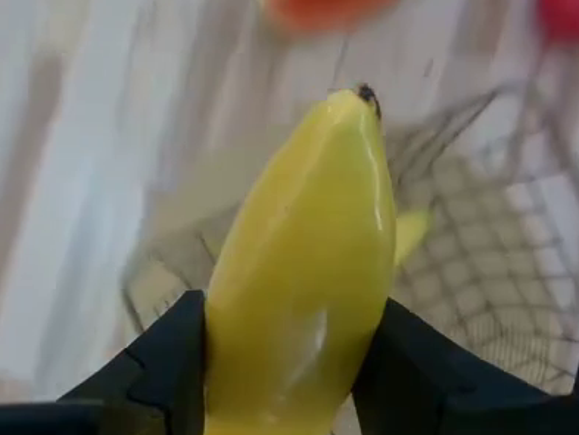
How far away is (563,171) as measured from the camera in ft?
1.50

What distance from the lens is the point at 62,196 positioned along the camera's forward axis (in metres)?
0.38

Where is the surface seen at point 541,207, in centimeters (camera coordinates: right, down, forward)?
(21.9, -0.9, 45.2)

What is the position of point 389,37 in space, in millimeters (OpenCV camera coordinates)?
(86, -157, 436)

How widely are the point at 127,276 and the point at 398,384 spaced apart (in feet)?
1.14

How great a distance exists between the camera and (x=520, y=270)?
17.51 inches

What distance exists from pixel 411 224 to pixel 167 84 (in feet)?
0.79

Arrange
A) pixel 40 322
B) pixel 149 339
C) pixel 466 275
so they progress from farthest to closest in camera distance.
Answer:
1. pixel 466 275
2. pixel 40 322
3. pixel 149 339

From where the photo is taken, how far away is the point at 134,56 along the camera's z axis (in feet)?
1.30

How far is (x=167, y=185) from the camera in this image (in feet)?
1.30

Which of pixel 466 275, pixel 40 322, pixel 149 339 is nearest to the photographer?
pixel 149 339

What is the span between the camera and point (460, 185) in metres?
0.44

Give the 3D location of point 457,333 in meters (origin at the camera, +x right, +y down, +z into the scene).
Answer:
(0.143, 0.101, 0.431)

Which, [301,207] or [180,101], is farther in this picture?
[180,101]

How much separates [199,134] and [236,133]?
3.1 centimetres

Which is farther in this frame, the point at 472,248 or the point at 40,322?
the point at 472,248

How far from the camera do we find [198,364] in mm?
85

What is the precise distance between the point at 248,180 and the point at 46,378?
0.779ft

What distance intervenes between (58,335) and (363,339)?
361mm

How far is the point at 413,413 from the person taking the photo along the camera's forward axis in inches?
2.79

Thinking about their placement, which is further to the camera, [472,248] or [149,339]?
[472,248]

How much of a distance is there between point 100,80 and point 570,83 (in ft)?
1.36

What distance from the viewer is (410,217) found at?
16.85 inches
